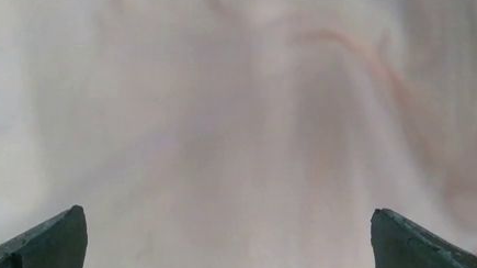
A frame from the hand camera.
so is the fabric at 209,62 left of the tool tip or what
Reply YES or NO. YES
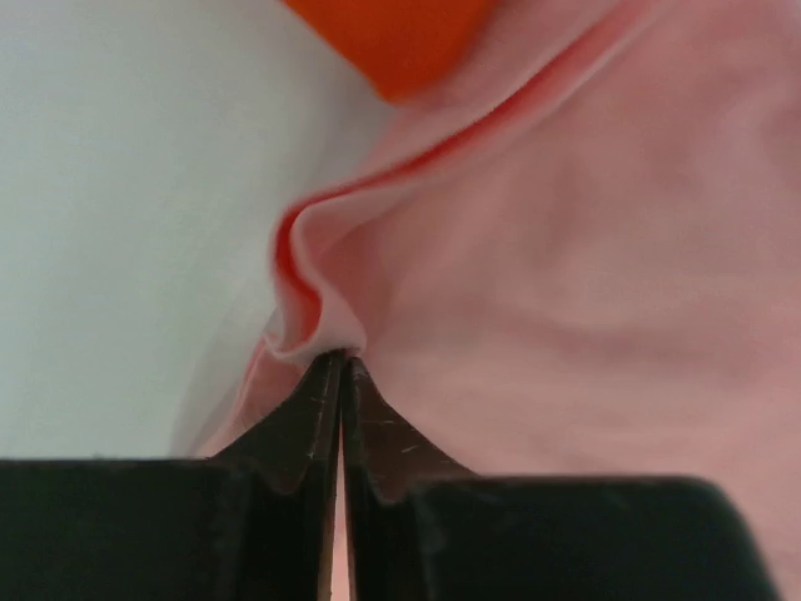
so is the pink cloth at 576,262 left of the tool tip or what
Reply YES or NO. NO
